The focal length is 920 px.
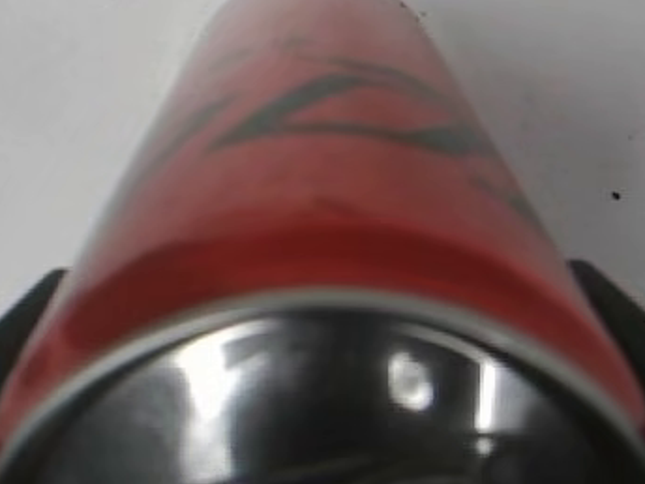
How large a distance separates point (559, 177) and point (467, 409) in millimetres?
145

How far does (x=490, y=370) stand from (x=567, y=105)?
0.469ft

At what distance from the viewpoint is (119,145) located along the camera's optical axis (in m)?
0.208

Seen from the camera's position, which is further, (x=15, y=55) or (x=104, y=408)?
(x=15, y=55)

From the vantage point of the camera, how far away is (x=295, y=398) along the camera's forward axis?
0.233ft

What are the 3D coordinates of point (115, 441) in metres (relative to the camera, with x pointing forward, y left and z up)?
(0.072, 0.016, -0.015)

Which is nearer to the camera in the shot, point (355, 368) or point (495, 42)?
point (355, 368)

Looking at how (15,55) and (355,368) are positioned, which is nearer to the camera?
(355,368)

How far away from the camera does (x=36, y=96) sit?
0.204 meters

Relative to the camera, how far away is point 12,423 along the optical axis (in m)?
0.075

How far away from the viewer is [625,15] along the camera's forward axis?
194 mm

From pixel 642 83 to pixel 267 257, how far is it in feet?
0.496

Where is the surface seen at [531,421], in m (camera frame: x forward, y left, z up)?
(0.074, -0.016, -0.014)

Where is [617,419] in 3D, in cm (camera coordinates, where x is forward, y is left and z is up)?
(7.8, -2.5, -1.5)

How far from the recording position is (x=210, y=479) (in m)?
0.072

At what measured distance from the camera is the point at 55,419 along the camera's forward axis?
0.238 feet

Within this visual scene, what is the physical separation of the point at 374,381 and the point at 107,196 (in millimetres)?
154

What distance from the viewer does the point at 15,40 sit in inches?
7.81

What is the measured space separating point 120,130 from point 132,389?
0.143 metres

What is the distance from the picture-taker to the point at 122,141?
0.207 metres
